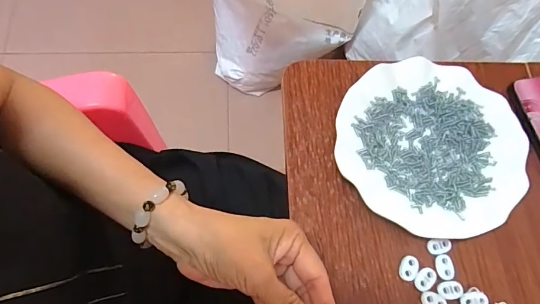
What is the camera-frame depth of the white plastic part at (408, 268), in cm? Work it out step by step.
Edge pixels: (408, 255), (408, 281)
Real size across the line of sight ≈ 2.4 cm
Size in pixels = 281 - 255 = 26 px
Focal length ≈ 370 px
Distance from the camera = focal length * real size / size in pixels = 370 * 2.4 / 26 = 34.2 cm
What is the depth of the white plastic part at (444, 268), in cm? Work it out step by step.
Edge pixels: (444, 254), (444, 280)
Real size across the line of sight ≈ 2.4 cm
Size in pixels = 280 - 254 = 26 px
Distance from the camera = focal length * real size / size in pixels = 370 * 2.4 / 26 = 34.2 cm
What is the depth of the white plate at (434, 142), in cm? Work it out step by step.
Edge pixels: (333, 148), (529, 147)
Real size across the line of sight ≈ 19.9 cm
Size in pixels = sqrt((529 - 333)^2 + (148 - 147)^2) = 196 px
Distance from the camera = focal length * real size / size in pixels = 370 * 19.9 / 196 = 37.6 cm
